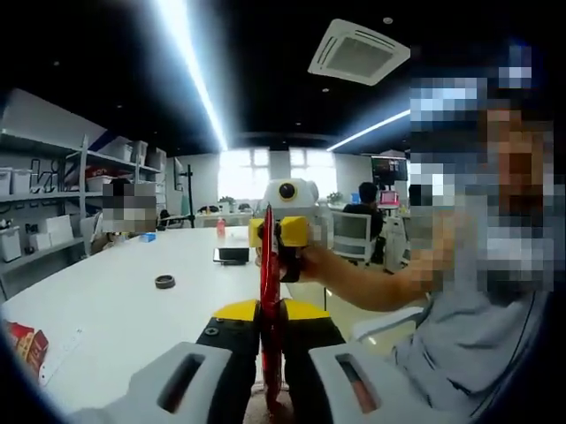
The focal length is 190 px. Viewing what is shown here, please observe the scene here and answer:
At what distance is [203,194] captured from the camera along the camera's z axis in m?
5.03

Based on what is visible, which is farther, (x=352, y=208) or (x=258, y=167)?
(x=258, y=167)

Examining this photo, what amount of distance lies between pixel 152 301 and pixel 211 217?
104.30 inches

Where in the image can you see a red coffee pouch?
[268, 265]

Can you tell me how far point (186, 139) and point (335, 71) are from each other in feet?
12.18

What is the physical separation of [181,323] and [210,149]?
5.33 meters

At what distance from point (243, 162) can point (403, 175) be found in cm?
416.6

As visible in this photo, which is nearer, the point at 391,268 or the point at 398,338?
the point at 398,338

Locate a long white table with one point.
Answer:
(115, 300)

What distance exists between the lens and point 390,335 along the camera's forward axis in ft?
1.28

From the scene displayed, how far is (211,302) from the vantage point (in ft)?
1.59

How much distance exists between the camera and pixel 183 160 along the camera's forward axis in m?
4.93

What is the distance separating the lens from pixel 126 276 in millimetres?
567

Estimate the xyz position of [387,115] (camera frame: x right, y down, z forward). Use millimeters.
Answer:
(2220, -1973, 2878)

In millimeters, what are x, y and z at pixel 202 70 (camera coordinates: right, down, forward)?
(-949, -1835, 1721)

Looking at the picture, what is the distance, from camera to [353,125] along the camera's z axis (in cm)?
366.1

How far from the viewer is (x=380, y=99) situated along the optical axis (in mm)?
2357

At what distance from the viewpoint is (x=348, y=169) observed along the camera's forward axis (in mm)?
5617

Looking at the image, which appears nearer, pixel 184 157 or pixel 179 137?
pixel 179 137

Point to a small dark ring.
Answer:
[164,281]
